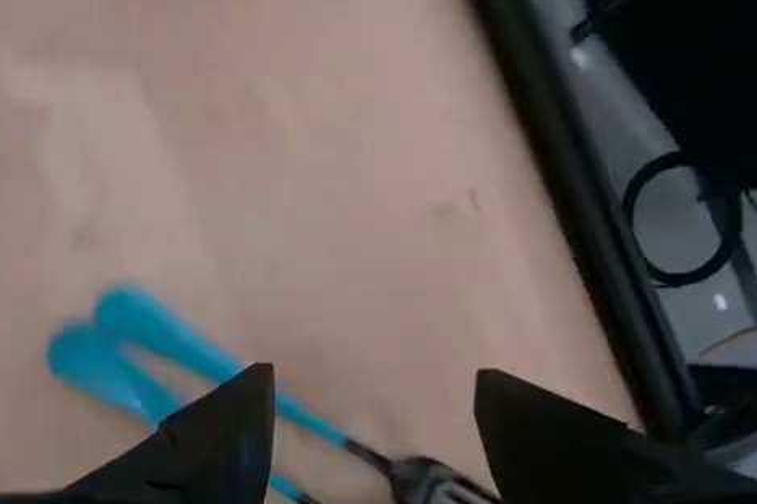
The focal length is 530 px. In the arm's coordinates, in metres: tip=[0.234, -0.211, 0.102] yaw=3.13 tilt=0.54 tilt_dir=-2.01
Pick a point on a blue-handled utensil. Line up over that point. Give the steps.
Blue-handled utensil: pixel (436, 493)
Going straight down, the gripper lands at: (289, 370)
Error right in the image ≈ 0.064 m
Error up in the image ≈ -0.052 m
Image right, in the arm's axes = (cos(yaw), sin(yaw)) = (cos(3.13), sin(3.13)) = (-1.000, 0.012)
Image up, in the arm's axes = (-sin(yaw), cos(yaw)) = (-0.012, -1.000)
Move = error right * image right + error up * image up = 0.064 * (-1.000, 0.012) + (-0.052) * (-0.012, -1.000) = (-0.063, 0.053) m
Goal = tip + move = (0.234, -0.211) + (-0.063, 0.053) = (0.171, -0.158) m
Distance to move = sqrt((-0.063)^2 + 0.053^2) = 0.082 m
Already lined up (within 0.02 m)? 0.082 >= 0.02, so no
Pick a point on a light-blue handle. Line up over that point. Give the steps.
Light-blue handle: pixel (136, 320)
Going straight down, the gripper lands at: (289, 370)
Error right in the image ≈ -0.059 m
Error up in the image ≈ 0.019 m
Image right, in the arm's axes = (cos(yaw), sin(yaw)) = (cos(3.13), sin(3.13)) = (-1.000, 0.012)
Image up, in the arm's axes = (-sin(yaw), cos(yaw)) = (-0.012, -1.000)
Move = error right * image right + error up * image up = -0.059 * (-1.000, 0.012) + 0.019 * (-0.012, -1.000) = (0.059, -0.020) m
Goal = tip + move = (0.234, -0.211) + (0.059, -0.020) = (0.293, -0.231) m
Distance to move = sqrt(0.059^2 + (-0.020)^2) = 0.062 m
Already lined up (within 0.02 m)? 0.062 >= 0.02, so no
